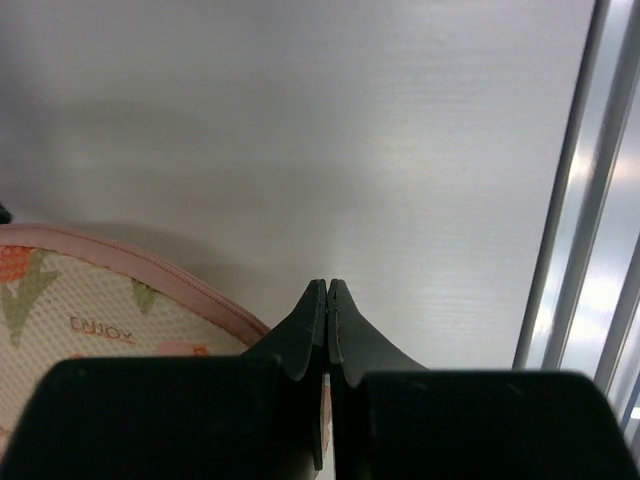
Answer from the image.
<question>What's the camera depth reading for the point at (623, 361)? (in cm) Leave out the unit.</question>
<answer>20.4</answer>
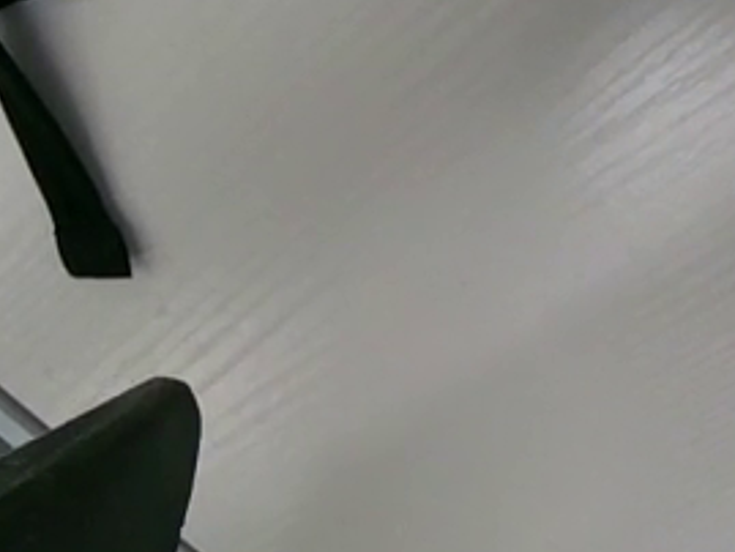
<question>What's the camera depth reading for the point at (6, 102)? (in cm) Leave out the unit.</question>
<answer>26.4</answer>
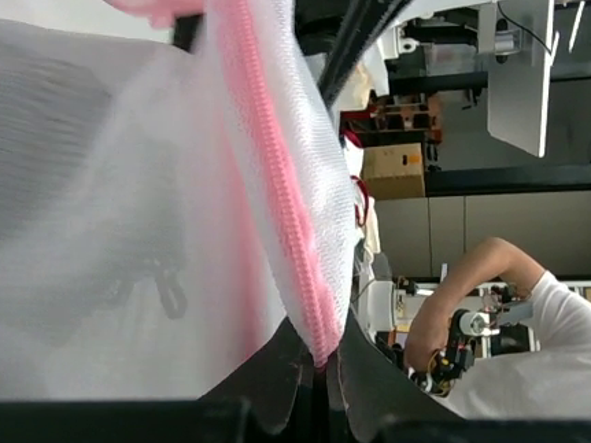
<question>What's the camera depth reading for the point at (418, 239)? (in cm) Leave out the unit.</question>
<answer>436.4</answer>
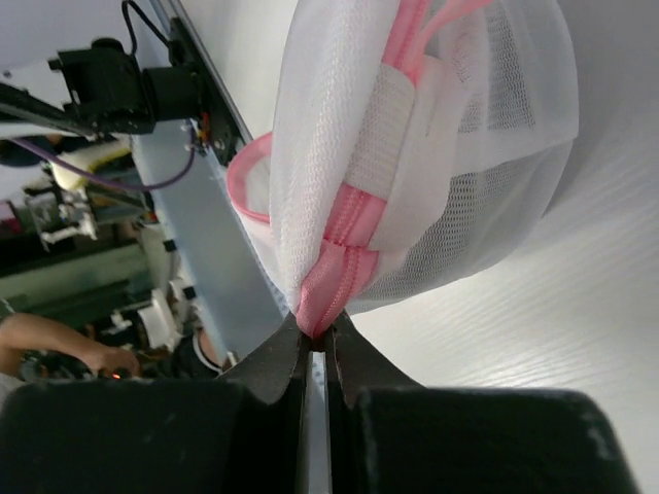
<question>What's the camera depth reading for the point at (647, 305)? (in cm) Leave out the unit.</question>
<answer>16.7</answer>
